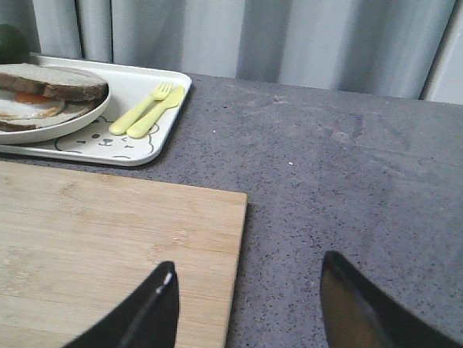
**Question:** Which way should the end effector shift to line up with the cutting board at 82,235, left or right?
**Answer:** For the cutting board at 82,235, it's left.

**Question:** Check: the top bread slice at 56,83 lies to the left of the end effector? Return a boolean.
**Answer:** True

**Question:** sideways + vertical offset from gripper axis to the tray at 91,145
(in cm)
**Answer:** Aligning the claw with the tray at 91,145 in the gripper frame takes 19.0 cm left and 5.4 cm down.

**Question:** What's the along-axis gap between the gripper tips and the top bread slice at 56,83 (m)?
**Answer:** About 0.372 m, forward only.

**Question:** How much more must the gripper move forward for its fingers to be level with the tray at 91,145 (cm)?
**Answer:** Approx. 35.2 cm.

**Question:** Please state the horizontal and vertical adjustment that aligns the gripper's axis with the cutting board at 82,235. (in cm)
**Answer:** Move the gripper 14.3 cm left and 9.1 cm down.

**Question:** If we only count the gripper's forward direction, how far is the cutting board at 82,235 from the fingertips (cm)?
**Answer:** Estimated 19.6 cm.

